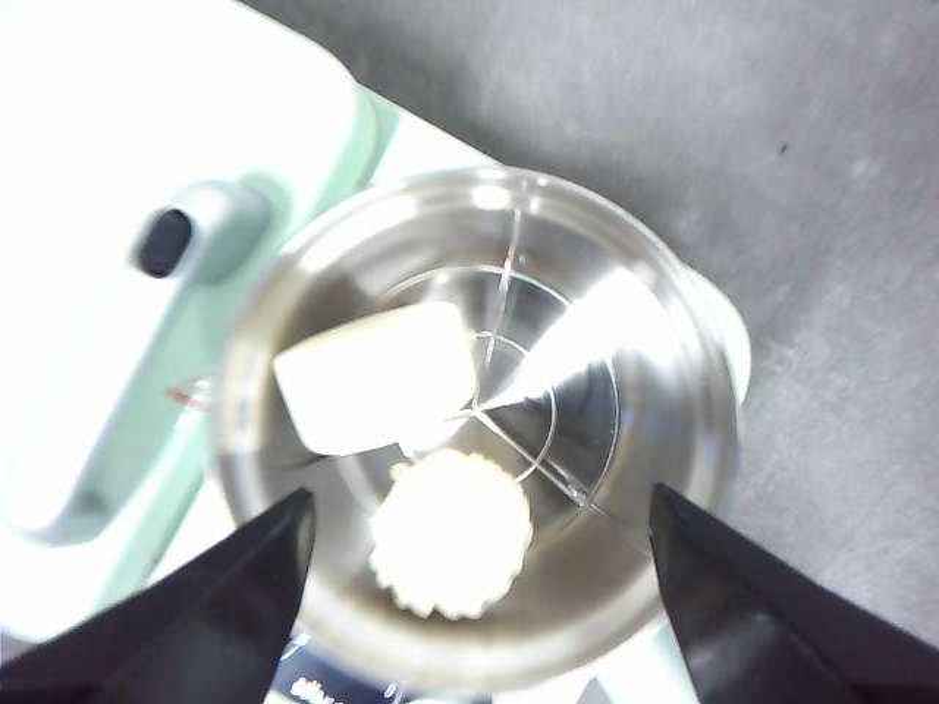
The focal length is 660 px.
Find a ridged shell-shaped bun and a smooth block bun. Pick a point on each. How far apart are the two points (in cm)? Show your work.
Ridged shell-shaped bun: pixel (448, 533), depth ≈ 21.7 cm
Smooth block bun: pixel (376, 376), depth ≈ 19.7 cm
Difference across the image ≈ 5.6 cm
Depth difference = 21.7 - 19.7 = 2.0 cm
Straight-line distance = sqrt(difference across the image^2 + depth difference^2) = sqrt(5.6^2 + 2.0^2) = 5.9 cm
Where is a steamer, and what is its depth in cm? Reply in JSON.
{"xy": [644, 294], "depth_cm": 18.8}
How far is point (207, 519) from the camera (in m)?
0.279
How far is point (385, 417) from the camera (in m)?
0.202
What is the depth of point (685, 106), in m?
0.324
